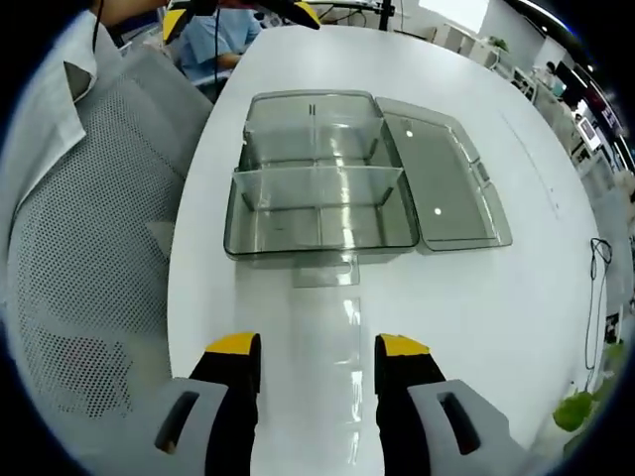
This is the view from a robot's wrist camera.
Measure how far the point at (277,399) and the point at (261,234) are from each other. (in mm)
130 mm
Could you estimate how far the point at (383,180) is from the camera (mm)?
139 mm
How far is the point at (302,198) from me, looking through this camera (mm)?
162 mm
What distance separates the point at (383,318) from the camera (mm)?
144 mm
